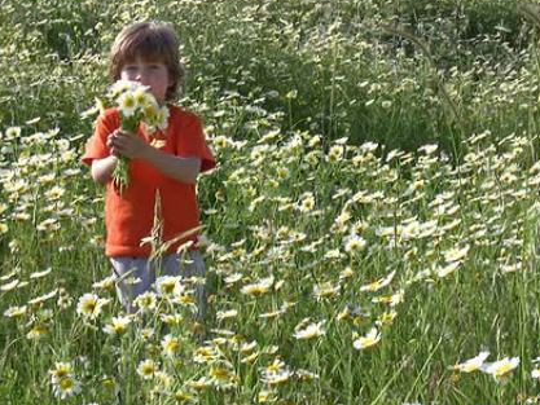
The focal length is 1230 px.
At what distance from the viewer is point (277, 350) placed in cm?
260

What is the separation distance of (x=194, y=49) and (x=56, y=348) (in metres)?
4.09

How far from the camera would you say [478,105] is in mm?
6157

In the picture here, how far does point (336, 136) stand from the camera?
607cm

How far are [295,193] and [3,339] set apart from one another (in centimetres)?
163

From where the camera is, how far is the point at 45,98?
5.89m

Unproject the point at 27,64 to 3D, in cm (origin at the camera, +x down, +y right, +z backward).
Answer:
(-76, -132, -680)

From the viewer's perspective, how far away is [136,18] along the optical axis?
7.42m

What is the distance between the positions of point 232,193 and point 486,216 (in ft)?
3.99

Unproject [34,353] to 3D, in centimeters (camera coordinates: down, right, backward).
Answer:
(31, -48, -252)

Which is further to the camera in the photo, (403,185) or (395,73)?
(395,73)

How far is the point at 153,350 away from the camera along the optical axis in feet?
7.97

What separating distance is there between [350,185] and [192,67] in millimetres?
1641

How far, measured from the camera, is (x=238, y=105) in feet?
21.0

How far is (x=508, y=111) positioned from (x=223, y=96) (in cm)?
144

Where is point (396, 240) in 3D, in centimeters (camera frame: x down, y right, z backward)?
(9, 31, -297)

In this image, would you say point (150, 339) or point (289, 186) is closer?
point (150, 339)

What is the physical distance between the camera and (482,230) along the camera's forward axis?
3089 mm

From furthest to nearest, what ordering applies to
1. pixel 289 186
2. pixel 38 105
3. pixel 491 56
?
pixel 491 56 > pixel 38 105 > pixel 289 186

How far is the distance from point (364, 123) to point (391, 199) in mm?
2551

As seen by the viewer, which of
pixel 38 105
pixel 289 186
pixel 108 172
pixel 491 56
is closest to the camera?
pixel 108 172

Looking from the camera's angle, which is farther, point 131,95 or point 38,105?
point 38,105

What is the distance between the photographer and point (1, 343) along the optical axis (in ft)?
10.4
